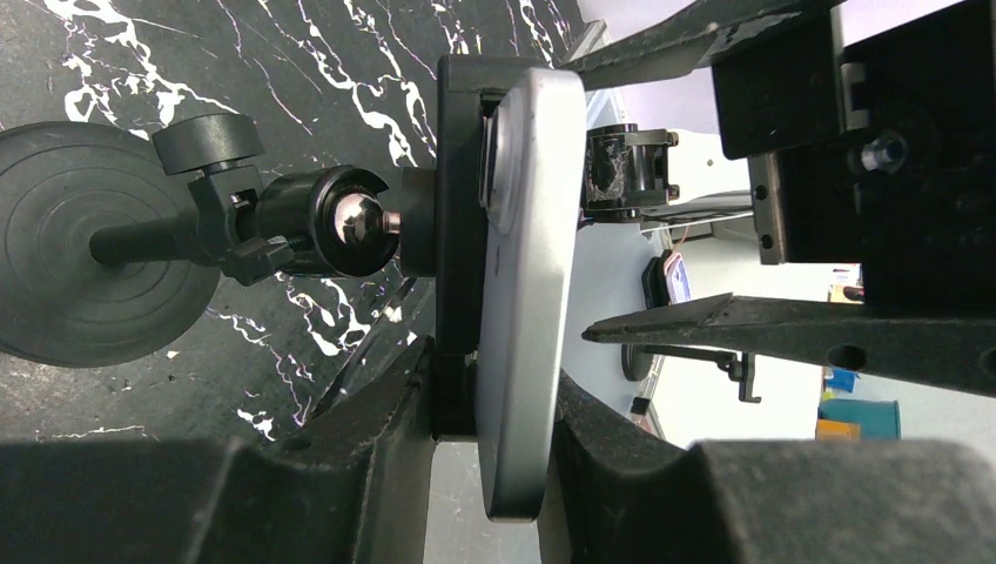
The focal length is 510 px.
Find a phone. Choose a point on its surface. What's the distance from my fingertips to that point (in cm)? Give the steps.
Where the fingertips would meet: at (480, 347), depth: about 14.9 cm
Phone: at (533, 128), depth: about 6.8 cm
Forward = object depth - fingertip depth = 6.8 - 14.9 = -8.1 cm
Right of the fingertips: about 0.8 cm
Down from the fingertips: about -3.9 cm
Total distance = sqrt(forward^2 + right^2 + down^2) = sqrt((-8.1)^2 + 0.8^2 + (-3.9)^2) = 9.0 cm
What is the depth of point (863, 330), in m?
0.147
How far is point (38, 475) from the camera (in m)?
0.032
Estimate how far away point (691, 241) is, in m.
3.050
